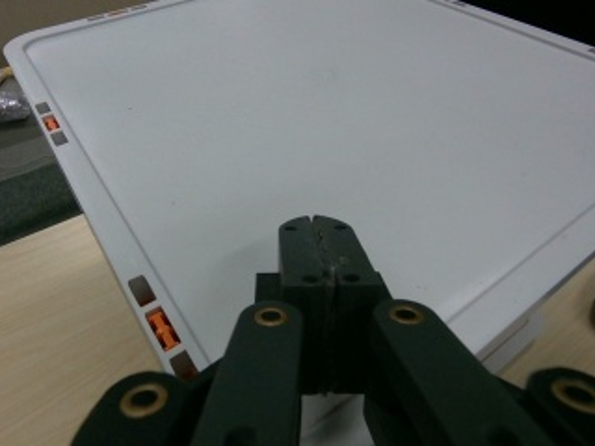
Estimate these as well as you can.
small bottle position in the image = no small bottle in view
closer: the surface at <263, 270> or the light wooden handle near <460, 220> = not in this picture
the white box lid near <370, 121> distance from viewpoint = 164 millimetres
